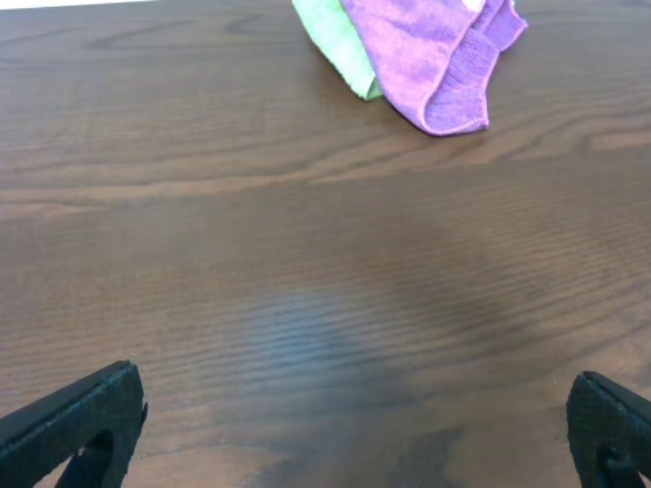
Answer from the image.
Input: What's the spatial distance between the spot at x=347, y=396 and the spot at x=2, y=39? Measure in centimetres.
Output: It comes to 50.8 centimetres.
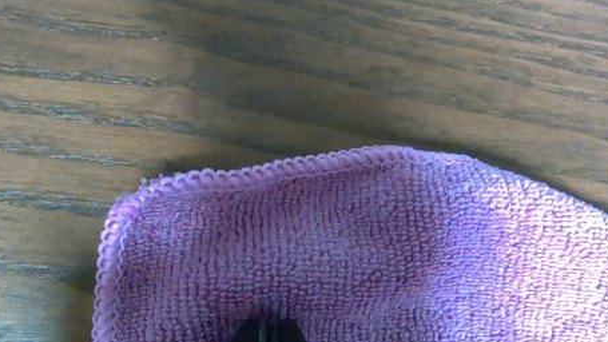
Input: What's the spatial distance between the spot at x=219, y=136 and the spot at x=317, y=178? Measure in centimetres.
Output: It comes to 2.6 centimetres.
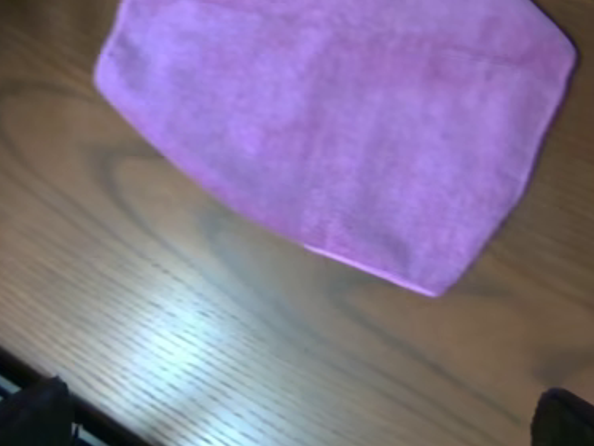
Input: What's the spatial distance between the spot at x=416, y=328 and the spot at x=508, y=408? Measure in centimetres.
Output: It comes to 7.2 centimetres.
